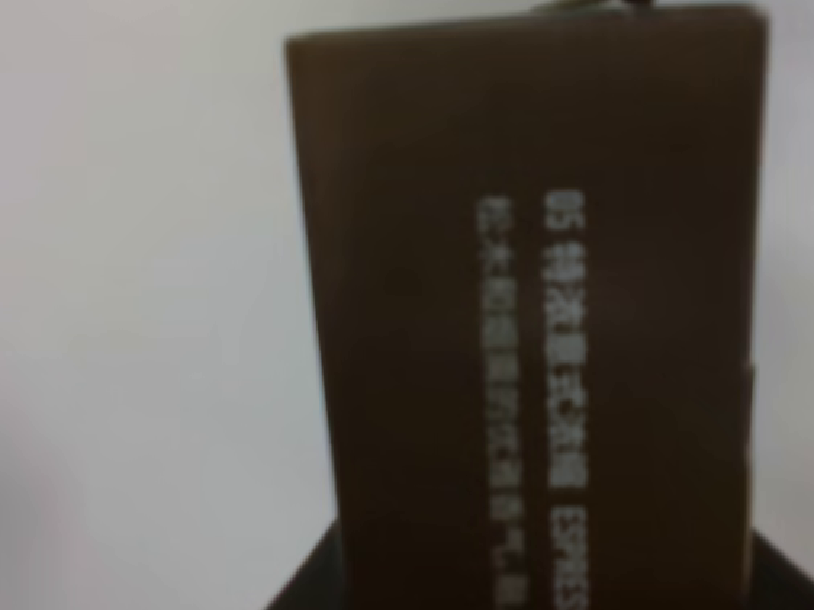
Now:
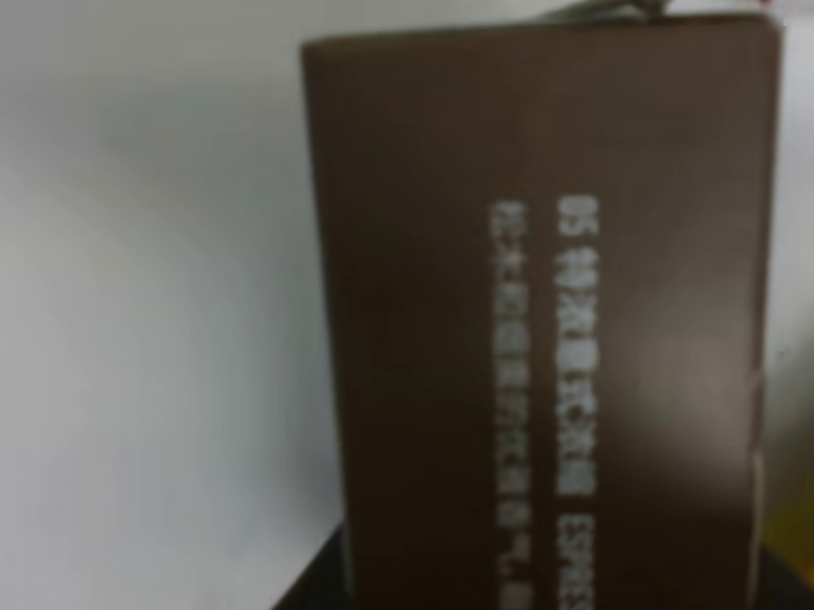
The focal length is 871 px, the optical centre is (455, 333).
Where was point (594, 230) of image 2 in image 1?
moved
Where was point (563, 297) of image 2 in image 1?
moved
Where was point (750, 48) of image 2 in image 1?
on the gripper
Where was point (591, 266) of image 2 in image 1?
moved
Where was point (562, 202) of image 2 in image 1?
moved
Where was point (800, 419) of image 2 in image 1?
out of view
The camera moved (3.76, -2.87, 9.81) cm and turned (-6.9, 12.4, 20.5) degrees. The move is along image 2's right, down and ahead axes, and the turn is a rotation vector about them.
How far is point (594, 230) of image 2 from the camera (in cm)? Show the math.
Match in image 1: it moved, so can't triangulate
Estimated depth ~ 7.2 cm
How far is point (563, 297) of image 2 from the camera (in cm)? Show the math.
Match in image 1: it moved, so can't triangulate
Estimated depth ~ 7.4 cm
